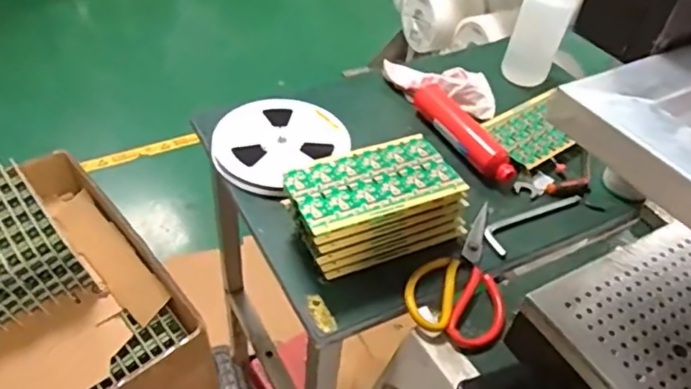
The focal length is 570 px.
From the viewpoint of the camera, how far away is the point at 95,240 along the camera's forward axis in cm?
72.5

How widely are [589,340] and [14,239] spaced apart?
0.583 meters

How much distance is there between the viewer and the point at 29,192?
26.72 inches

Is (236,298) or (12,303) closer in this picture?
(12,303)

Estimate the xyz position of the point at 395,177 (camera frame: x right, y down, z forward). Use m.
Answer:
(0.053, -0.017, 0.608)

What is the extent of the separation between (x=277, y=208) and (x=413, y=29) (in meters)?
1.169

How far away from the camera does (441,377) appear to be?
559 millimetres

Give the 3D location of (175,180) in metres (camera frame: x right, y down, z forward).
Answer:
(-0.544, -0.046, 1.817)

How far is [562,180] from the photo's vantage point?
76.0 centimetres

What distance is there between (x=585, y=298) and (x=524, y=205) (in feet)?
1.110

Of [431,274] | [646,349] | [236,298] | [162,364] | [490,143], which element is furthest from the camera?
[236,298]

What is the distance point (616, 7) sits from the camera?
1.005ft

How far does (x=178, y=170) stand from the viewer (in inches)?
72.64

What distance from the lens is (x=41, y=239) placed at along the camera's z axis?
2.044ft

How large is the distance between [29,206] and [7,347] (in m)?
0.160

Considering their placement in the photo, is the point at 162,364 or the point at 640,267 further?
the point at 162,364

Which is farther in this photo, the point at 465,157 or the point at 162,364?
the point at 465,157

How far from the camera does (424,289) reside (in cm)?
61.1

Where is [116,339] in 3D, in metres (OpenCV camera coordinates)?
(-0.258, 0.163, 0.634)

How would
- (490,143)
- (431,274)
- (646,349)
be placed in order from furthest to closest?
1. (490,143)
2. (431,274)
3. (646,349)

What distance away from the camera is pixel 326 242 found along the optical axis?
56.4 cm

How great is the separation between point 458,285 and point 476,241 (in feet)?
0.221

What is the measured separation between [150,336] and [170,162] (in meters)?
1.276
